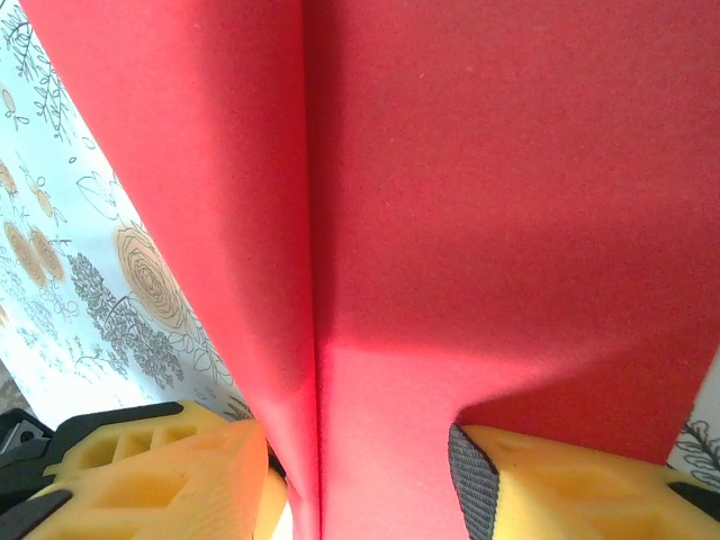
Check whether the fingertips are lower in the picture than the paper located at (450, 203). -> Yes
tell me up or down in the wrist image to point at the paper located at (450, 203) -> Up
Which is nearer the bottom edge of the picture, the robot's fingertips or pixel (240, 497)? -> Pixel (240, 497)
